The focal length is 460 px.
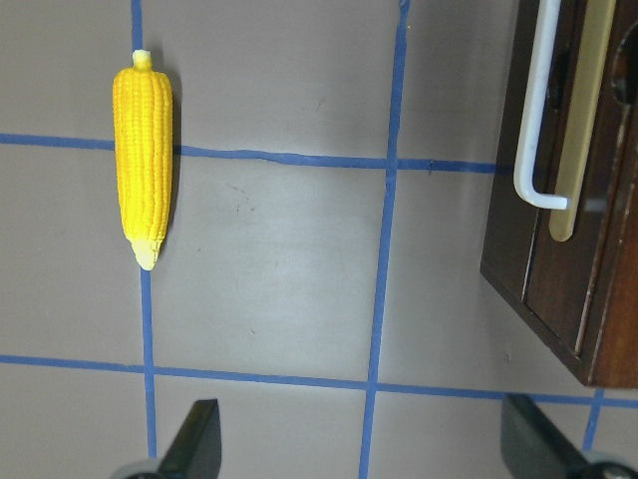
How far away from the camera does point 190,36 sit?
42.4 centimetres

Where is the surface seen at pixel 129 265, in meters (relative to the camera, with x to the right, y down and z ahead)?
(-0.199, 0.025, 0.479)

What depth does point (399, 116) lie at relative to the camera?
1.420 ft

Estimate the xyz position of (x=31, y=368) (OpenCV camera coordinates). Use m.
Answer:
(-0.323, 0.141, 0.512)

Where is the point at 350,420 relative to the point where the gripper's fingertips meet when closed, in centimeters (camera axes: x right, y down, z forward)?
(1.9, 14.1, 35.1)

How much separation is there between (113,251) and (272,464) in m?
0.296

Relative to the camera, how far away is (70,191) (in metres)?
0.463

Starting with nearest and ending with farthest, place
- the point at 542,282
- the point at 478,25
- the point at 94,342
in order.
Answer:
the point at 542,282 → the point at 478,25 → the point at 94,342

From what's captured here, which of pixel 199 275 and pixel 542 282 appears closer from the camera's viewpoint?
pixel 542 282

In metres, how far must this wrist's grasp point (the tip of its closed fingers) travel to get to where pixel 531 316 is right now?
0.216

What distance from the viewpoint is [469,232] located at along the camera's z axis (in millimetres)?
455

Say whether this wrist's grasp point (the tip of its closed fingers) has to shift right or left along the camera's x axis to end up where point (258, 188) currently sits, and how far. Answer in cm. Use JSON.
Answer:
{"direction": "left", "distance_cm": 7.4}

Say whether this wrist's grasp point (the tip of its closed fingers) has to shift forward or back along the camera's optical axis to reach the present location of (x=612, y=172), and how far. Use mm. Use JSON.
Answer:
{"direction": "forward", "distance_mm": 81}

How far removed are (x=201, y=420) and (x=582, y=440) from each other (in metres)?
0.522

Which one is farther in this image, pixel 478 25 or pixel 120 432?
pixel 120 432

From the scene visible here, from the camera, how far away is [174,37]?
425mm

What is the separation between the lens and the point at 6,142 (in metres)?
0.454

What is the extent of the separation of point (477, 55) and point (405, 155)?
10.8 centimetres

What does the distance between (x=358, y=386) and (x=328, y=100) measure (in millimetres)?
299

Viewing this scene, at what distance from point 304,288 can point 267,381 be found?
115mm

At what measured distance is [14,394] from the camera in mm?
521

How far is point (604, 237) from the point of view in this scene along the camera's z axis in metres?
0.246

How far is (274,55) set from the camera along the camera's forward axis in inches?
16.73

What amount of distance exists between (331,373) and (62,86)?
15.46 inches

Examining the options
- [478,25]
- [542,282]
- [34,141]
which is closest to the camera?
[542,282]

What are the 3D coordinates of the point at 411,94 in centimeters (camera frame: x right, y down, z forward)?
(8.3, -13.6, 42.8)

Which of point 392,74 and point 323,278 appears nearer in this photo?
point 392,74
